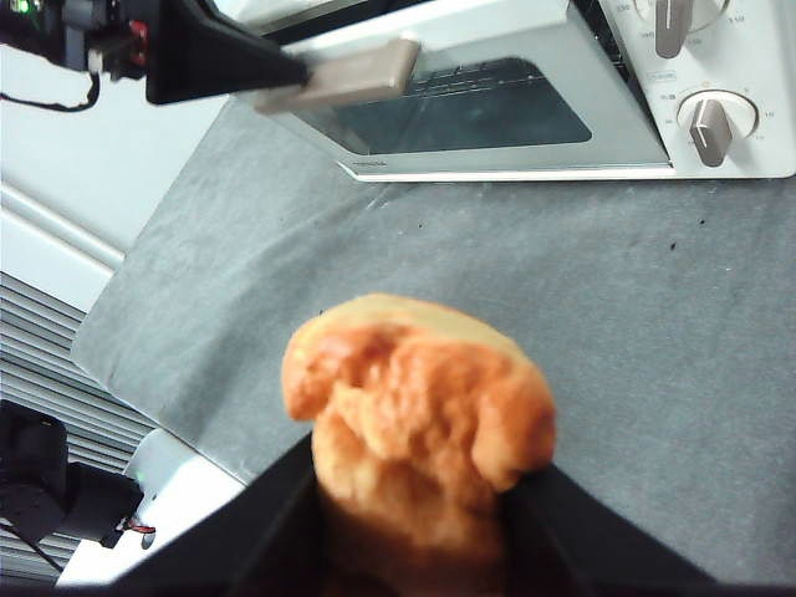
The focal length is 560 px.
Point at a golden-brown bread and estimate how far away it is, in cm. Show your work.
Position in the image: (417, 412)
Endpoints: (312, 445), (554, 445)
Apparent size = 554 − 312 = 242 px
True size ≈ 3.8 cm
Distance = focal length × true size / apparent size = 560 × 3.8 / 242 = 8.8 cm
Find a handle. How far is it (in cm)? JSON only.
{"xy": [355, 75], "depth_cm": 31.7}
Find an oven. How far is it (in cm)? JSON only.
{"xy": [473, 30], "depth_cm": 28.6}
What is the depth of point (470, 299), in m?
0.419
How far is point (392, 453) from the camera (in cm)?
8.3
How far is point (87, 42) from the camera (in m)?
0.310
